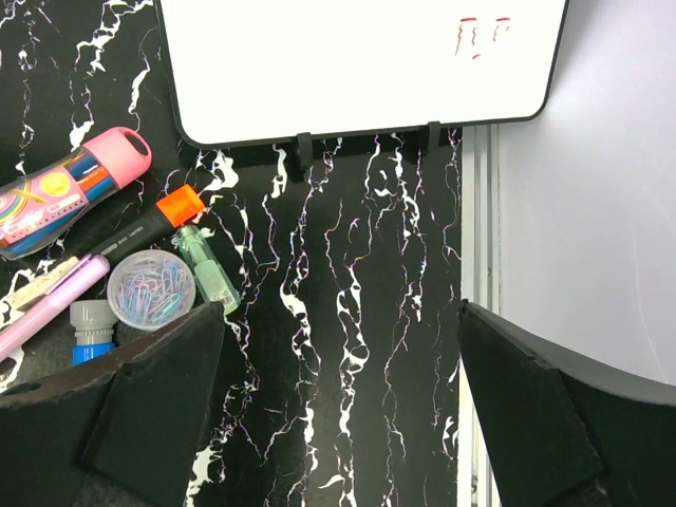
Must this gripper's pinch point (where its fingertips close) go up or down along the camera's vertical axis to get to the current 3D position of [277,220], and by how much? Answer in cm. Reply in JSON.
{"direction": "up", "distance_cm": 5.5}

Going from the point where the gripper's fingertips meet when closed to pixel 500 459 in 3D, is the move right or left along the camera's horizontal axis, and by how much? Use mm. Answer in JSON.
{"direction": "right", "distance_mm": 44}

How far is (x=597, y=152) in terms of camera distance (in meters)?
0.411

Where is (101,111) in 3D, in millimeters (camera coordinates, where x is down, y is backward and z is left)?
(-132, -368, 216)

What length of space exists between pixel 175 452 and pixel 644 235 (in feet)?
1.300

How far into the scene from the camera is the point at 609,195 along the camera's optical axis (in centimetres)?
39.1

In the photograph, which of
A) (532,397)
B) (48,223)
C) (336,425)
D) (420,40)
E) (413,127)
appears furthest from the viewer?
(413,127)

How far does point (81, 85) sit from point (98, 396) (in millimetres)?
393

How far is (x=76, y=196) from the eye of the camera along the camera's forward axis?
0.315 meters

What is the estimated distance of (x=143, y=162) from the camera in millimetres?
341

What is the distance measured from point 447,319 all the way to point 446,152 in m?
0.191

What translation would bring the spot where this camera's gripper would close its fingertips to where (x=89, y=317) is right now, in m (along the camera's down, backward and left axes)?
(0.025, -0.159, 0.188)

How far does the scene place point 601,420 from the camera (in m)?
0.065

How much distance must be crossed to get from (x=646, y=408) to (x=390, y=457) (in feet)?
1.200

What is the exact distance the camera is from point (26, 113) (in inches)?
13.74

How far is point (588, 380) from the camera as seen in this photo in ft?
0.251

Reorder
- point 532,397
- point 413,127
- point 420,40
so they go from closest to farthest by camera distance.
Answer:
point 532,397 → point 420,40 → point 413,127

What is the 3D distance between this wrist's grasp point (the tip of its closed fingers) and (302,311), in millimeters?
241

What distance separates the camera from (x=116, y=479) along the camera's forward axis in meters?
0.081

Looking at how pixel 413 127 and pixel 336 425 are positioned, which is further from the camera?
pixel 413 127

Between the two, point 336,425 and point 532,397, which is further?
point 336,425

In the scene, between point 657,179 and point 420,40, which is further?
point 420,40

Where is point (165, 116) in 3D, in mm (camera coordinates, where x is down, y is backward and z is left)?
(-132, -385, 166)

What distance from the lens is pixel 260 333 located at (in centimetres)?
37.0

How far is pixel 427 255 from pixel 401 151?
11.8 cm

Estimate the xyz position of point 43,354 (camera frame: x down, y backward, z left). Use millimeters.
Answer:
(75, -316, 231)

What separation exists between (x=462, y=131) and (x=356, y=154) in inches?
5.66
